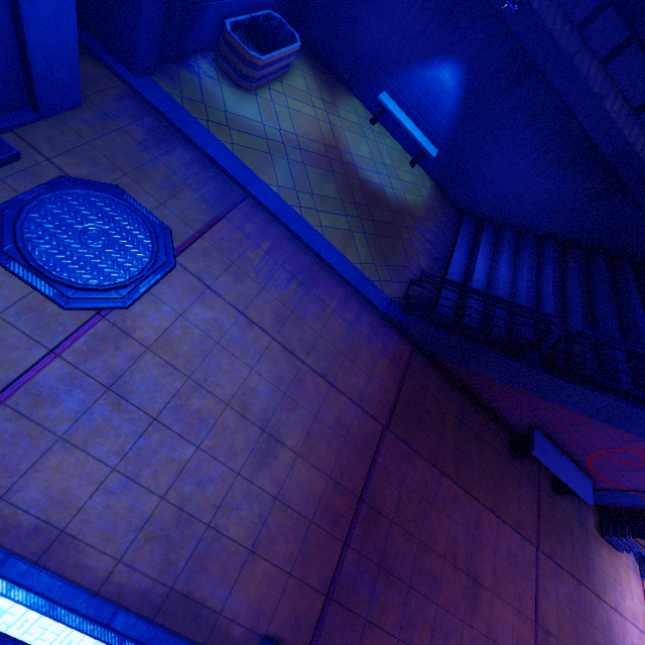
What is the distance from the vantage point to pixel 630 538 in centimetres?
854

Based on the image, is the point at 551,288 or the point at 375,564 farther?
the point at 551,288

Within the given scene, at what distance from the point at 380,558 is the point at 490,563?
114 inches

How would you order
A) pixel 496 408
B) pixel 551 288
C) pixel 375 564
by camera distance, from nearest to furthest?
pixel 375 564, pixel 496 408, pixel 551 288

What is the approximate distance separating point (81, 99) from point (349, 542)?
841 centimetres

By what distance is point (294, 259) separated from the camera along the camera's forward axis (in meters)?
6.67

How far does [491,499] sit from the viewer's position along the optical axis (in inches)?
285

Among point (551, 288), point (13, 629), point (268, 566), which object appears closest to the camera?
point (13, 629)

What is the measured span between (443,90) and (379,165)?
2.73 m

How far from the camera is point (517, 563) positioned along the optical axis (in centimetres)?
695

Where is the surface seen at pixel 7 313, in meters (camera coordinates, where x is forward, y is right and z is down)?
(3.92, -3.83, -0.10)

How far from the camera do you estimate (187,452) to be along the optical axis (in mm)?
4414

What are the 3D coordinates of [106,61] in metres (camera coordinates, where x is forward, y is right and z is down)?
(5.82, -3.90, -4.70)

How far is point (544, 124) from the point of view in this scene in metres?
8.90

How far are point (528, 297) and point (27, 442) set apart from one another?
1058cm

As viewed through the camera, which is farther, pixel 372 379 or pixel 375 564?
pixel 372 379

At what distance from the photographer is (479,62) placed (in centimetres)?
858

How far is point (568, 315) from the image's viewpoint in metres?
8.76

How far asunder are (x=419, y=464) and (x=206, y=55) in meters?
10.0

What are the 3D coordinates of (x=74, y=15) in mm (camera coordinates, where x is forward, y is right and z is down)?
(4285, -3301, -4078)

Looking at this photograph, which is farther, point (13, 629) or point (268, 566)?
point (268, 566)

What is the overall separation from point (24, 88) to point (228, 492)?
21.0 feet

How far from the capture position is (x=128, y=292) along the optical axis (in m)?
4.66
